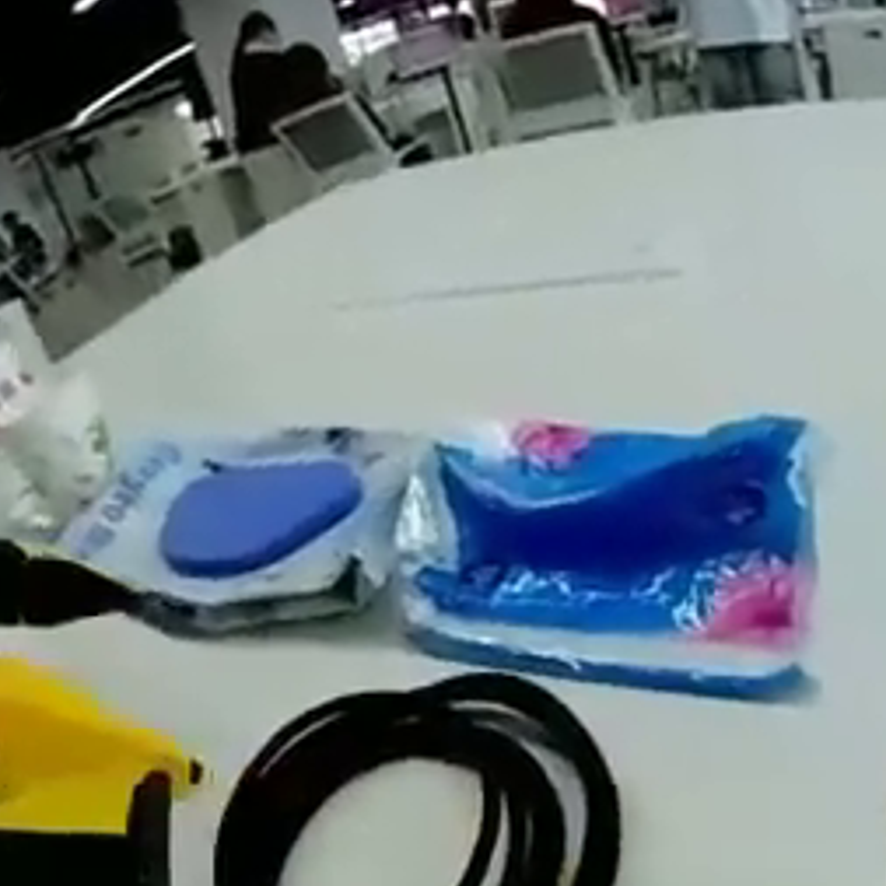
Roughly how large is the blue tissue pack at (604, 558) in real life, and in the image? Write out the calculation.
Actual span ≈ 12.9 cm
Edge pixels: (400, 558), (814, 558)
Span in the image = 814 - 400 = 414 px
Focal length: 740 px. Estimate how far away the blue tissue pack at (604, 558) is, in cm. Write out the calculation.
Distance = focal length · actual span / span in the image = 740 · 12.9 / 414 = 23.1 cm
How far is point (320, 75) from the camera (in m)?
2.66
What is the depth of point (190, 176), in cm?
395.3
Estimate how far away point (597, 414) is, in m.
0.32
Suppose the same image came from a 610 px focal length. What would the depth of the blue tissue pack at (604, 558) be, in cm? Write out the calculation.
Distance = focal length · actual span / span in the image = 610 · 12.9 / 414 = 19.0 cm
